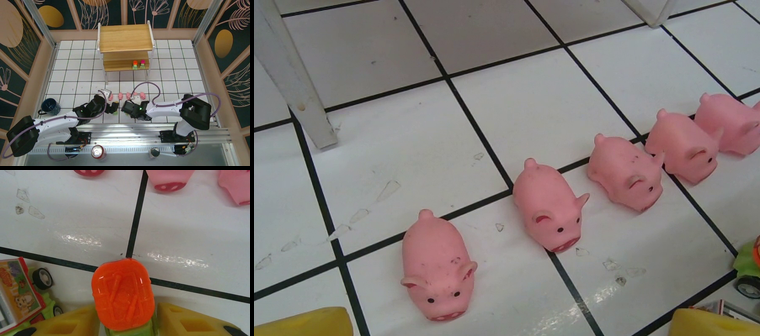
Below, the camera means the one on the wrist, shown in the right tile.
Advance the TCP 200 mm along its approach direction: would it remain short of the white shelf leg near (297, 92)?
no
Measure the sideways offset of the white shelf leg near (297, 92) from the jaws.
left 4.0 in
